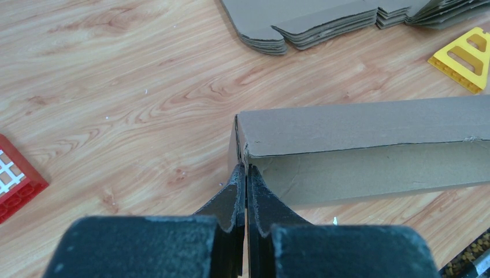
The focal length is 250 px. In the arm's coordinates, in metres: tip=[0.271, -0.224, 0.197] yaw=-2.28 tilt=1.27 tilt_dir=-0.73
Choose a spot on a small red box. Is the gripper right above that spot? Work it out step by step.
Small red box: at (22, 182)
Where the gripper would land: (247, 170)
Gap right in the image ≈ -0.240 m
Gap up in the image ≈ 0.018 m (measured parallel to the ground, though from here the point appears below the landing spot)
Image right, in the arm's axes = (cos(yaw), sin(yaw)) = (cos(-2.28), sin(-2.28)) = (-0.651, -0.759)
Image up, in the arm's axes = (-sin(yaw), cos(yaw)) = (0.759, -0.651)
Move = gap right × image right + gap up × image up = -0.240 × (-0.651, -0.759) + 0.018 × (0.759, -0.651) = (0.170, 0.170) m
Target = tip + move = (0.271, -0.224) + (0.170, 0.170) = (0.441, -0.054) m
Length of the move = √(0.170² + 0.170²) = 0.240 m
Lined up (within 0.02 m)? 0.240 ≥ 0.02, so no
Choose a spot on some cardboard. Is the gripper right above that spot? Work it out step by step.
Cardboard: at (426, 153)
Where the gripper would land: (247, 170)
Gap right in the image ≈ 0.116 m
Gap up in the image ≈ 0.014 m
Image right, in the arm's axes = (cos(yaw), sin(yaw)) = (cos(-2.28), sin(-2.28)) = (-0.651, -0.759)
Image up, in the arm's axes = (-sin(yaw), cos(yaw)) = (0.759, -0.651)
Move = gap right × image right + gap up × image up = 0.116 × (-0.651, -0.759) + 0.014 × (0.759, -0.651) = (-0.065, -0.097) m
Target = tip + move = (0.271, -0.224) + (-0.065, -0.097) = (0.206, -0.321) m
Length of the move = √((-0.065)² + (-0.097)²) = 0.117 m
Lined up (within 0.02 m)? 0.117 ≥ 0.02, so no
